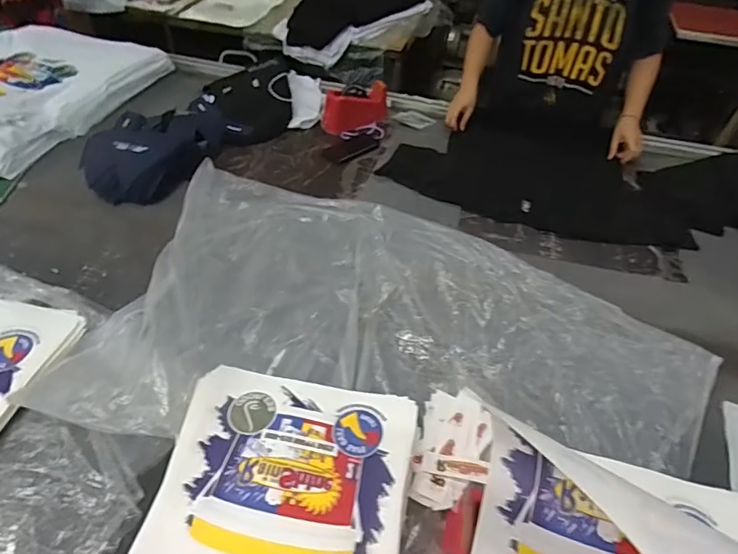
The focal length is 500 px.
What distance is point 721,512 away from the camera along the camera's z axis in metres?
0.737

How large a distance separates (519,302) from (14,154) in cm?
123.4

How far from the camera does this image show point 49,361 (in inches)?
33.00

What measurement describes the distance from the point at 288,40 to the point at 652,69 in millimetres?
1486

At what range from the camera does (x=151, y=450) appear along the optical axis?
2.451ft

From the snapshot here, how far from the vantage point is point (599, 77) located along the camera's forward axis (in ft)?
4.899

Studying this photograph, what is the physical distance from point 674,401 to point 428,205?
68.6 centimetres

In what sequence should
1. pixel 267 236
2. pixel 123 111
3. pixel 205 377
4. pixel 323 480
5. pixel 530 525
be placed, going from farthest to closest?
1. pixel 123 111
2. pixel 267 236
3. pixel 205 377
4. pixel 323 480
5. pixel 530 525

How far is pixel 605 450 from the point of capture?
0.800 meters

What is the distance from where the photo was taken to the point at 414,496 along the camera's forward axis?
71.9 cm

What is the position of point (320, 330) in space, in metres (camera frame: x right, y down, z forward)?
(-0.091, 0.099, 0.924)

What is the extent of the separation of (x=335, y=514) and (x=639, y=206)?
1.104 meters

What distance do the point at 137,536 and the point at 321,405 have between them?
11.78 inches

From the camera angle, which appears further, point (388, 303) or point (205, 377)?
point (388, 303)

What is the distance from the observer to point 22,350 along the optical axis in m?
0.856

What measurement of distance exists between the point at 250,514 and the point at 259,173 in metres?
0.879

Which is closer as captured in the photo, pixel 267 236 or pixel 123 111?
pixel 267 236

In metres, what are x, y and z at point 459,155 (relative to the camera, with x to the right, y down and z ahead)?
(0.254, -0.341, 1.403)

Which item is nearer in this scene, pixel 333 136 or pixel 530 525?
pixel 530 525

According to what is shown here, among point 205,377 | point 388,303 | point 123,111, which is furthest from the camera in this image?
point 123,111

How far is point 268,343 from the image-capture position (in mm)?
905

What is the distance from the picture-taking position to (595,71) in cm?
148.8

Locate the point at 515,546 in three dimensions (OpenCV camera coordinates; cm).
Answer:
(17.5, 32.1, 59.4)
